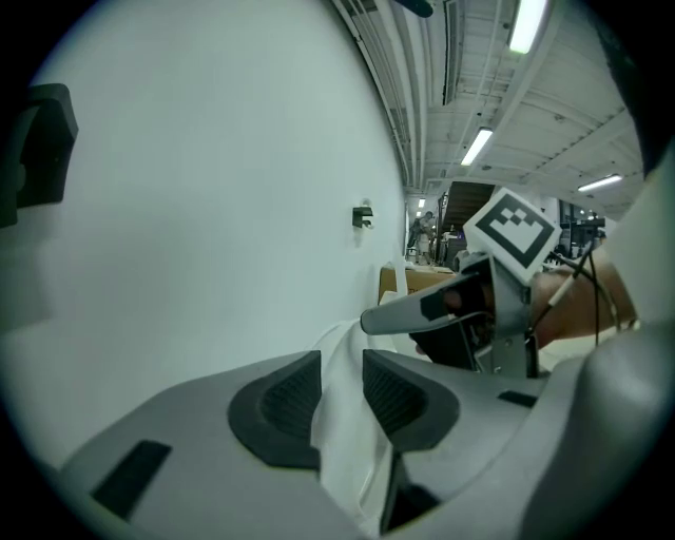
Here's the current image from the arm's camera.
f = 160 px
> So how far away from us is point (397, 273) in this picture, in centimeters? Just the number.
98.9
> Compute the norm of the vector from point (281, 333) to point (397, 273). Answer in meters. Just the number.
0.793
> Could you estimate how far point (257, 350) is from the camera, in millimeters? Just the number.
359
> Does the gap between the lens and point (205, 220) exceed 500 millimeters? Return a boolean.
False
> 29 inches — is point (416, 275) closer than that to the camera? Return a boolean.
False
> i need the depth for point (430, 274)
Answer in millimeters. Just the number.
1489
